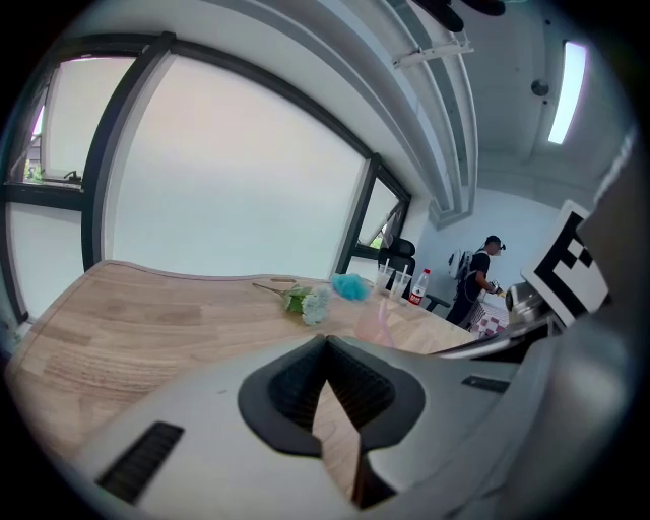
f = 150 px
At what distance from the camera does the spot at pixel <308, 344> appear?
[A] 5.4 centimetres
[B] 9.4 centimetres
[B] 9.4 centimetres
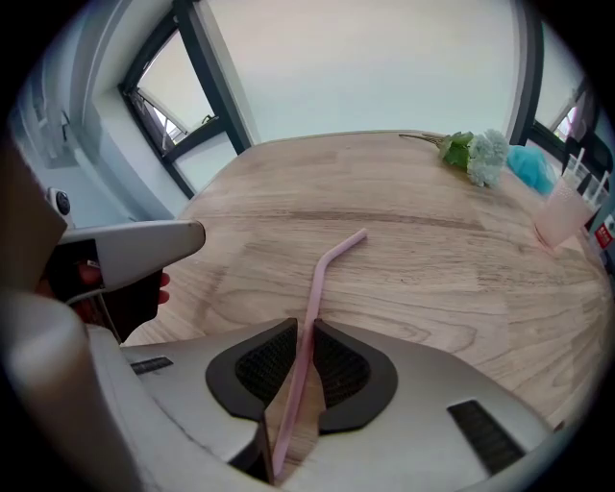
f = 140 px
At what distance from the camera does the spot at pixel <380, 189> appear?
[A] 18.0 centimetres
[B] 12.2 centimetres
[A] 18.0 centimetres
